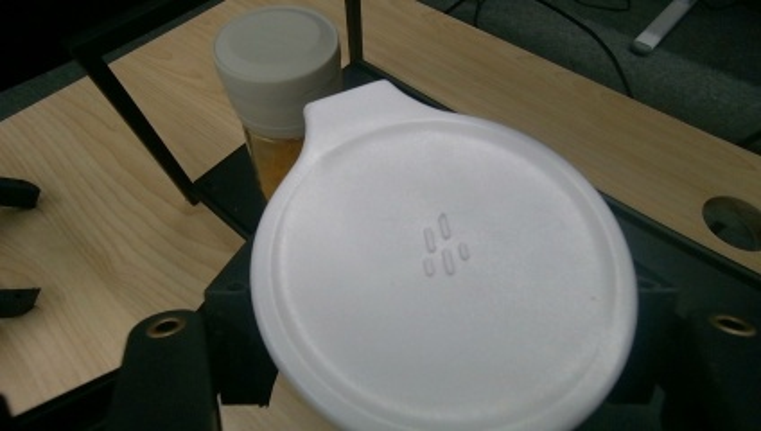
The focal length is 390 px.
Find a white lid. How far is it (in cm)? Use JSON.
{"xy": [275, 45], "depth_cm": 16.9}
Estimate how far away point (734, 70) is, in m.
1.361
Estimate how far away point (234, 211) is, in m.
0.289
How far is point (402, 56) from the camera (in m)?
0.406
